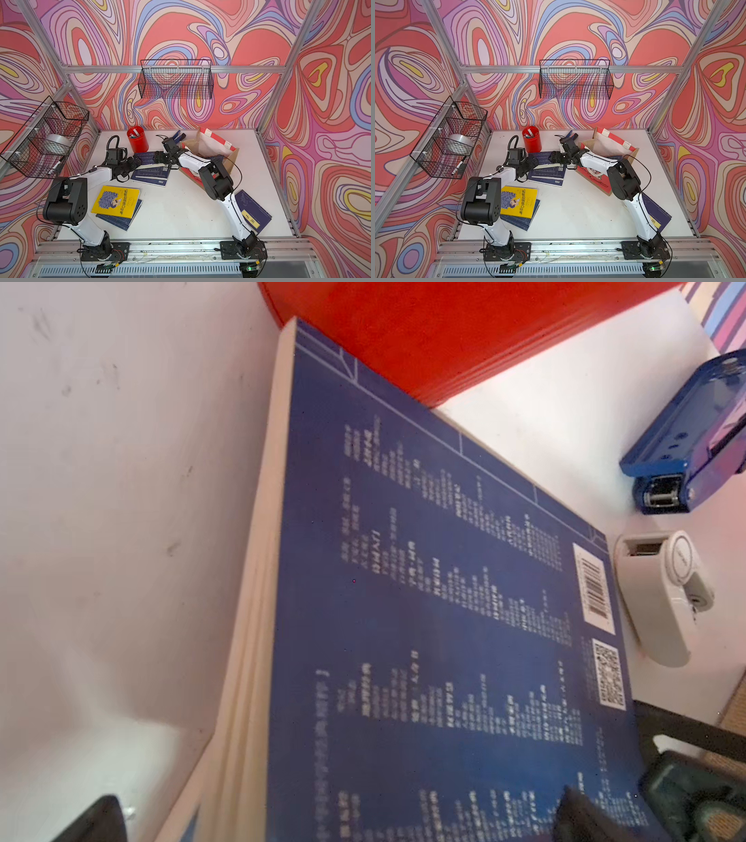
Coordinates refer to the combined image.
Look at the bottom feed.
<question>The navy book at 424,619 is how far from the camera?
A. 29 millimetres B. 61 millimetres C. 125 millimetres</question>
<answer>C. 125 millimetres</answer>
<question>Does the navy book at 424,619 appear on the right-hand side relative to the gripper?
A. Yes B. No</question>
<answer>A. Yes</answer>
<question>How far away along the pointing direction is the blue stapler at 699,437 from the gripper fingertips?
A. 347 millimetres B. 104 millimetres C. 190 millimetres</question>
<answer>C. 190 millimetres</answer>
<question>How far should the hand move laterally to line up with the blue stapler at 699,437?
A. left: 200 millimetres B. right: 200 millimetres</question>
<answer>B. right: 200 millimetres</answer>
